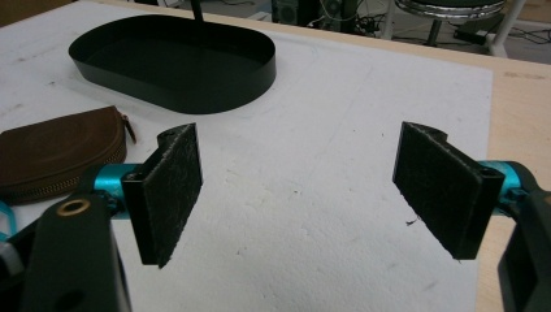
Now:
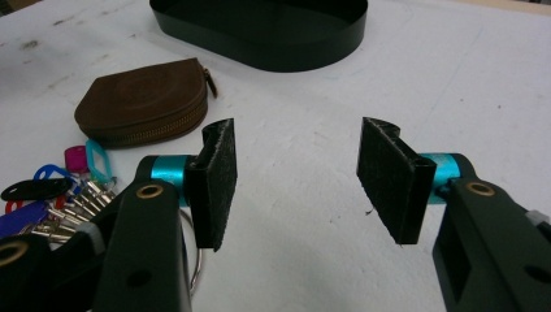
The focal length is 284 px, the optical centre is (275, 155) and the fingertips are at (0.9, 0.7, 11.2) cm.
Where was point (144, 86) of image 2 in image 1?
[56, 137]
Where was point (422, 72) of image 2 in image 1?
[324, 107]
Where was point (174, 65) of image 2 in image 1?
[90, 114]
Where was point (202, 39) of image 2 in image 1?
[123, 86]
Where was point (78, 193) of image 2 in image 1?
out of view
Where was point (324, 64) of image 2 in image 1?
[239, 104]
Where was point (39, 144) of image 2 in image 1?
out of view
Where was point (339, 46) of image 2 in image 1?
[254, 86]
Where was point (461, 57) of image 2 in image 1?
[355, 93]
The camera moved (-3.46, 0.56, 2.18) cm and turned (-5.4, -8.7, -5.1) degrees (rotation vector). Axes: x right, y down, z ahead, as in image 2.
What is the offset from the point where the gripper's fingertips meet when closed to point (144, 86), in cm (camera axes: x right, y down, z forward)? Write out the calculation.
Match in image 1: (56, 137)
Lens distortion: small, but the shift is too small to rely on once the turn is undone
Depth by eye ~ 24.4 cm
Right of the camera = (x - centre x) * depth / focal length = (144 - 275) * 24.4 / 284 = -11.3 cm
Down from the camera = (y - centre y) * depth / focal length = (86 - 155) * 24.4 / 284 = -5.9 cm
Offset = (right, down, depth) - fingertips = (-11.3, -5.9, 24.4) - (0.9, 0.7, 11.2) = (-12.2, -6.6, 13.2) cm
Between the fingers? no
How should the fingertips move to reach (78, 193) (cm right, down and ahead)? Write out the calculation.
Match in image 1: out of view, so can't triangulate
Depth by eye ~ 19.6 cm
Right of the camera = (x - centre x) * depth / focal length = (78 - 275) * 19.6 / 284 = -13.6 cm
Down from the camera = (y - centre y) * depth / focal length = (193 - 155) * 19.6 / 284 = 2.6 cm
Offset = (right, down, depth) - fingertips = (-13.6, 2.6, 19.6) - (0.9, 0.7, 11.2) = (-14.5, 1.9, 8.4) cm
Between the fingers? no
